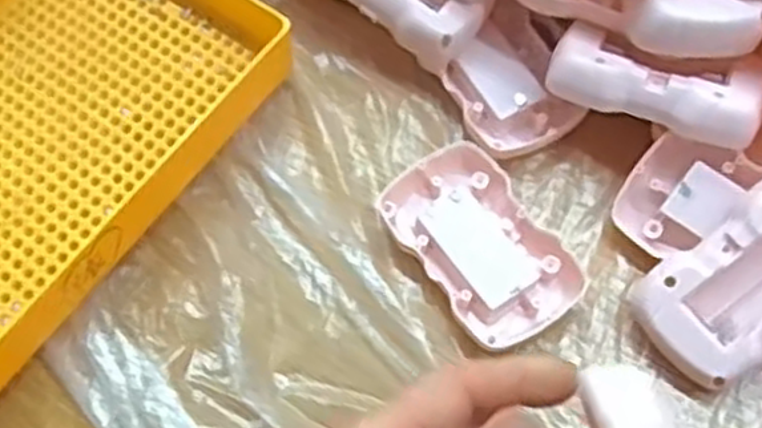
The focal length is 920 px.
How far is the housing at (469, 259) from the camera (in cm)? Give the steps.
Endpoints: (414, 164), (548, 329)
Actual span ≈ 9.0 cm
Apparent span = √((548 - 414)² + (329 - 164)²) = 213 px
Depth = focal length × actual span / apparent span = 920 × 9.0 / 213 = 38.9 cm
